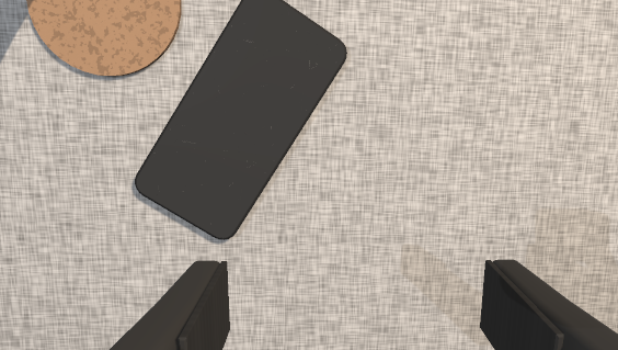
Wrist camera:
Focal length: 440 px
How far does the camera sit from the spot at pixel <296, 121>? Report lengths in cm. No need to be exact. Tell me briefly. The depth of the spot at pixel <296, 121> is 29 centimeters.
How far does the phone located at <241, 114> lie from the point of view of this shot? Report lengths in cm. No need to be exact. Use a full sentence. Measured from the camera, the phone located at <241, 114> is 29 centimeters away.
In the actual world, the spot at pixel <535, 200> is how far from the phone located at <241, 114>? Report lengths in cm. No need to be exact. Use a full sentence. The spot at pixel <535, 200> and the phone located at <241, 114> are 21 centimeters apart.
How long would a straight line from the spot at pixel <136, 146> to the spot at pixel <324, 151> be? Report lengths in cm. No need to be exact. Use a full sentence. The straight-line distance between the spot at pixel <136, 146> and the spot at pixel <324, 151> is 12 centimeters.
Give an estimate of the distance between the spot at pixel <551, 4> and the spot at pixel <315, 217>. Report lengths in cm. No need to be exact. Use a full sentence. Measured in 3D, the distance from the spot at pixel <551, 4> to the spot at pixel <315, 217> is 21 centimeters.
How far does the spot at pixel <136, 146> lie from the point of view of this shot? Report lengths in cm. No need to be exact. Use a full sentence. The distance from the camera to the spot at pixel <136, 146> is 30 centimeters.
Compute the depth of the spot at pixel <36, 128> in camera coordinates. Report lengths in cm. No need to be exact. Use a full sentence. The spot at pixel <36, 128> is at a depth of 29 centimeters.
